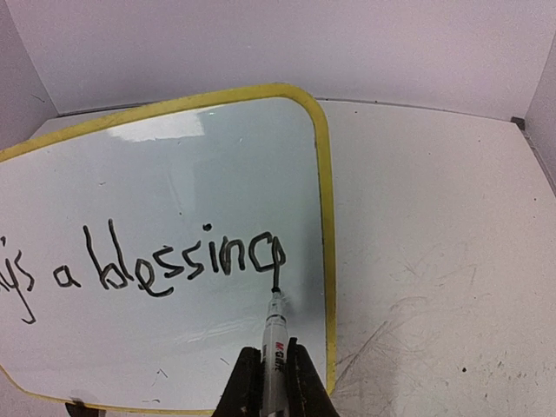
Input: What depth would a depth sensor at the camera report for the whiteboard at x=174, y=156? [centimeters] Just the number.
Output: 12.0
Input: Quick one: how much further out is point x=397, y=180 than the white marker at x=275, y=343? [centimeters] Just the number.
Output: 25.4
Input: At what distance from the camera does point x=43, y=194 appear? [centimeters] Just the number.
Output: 12.1
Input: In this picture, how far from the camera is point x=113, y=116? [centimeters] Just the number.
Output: 11.3
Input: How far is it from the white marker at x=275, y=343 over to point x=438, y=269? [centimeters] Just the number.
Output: 23.8
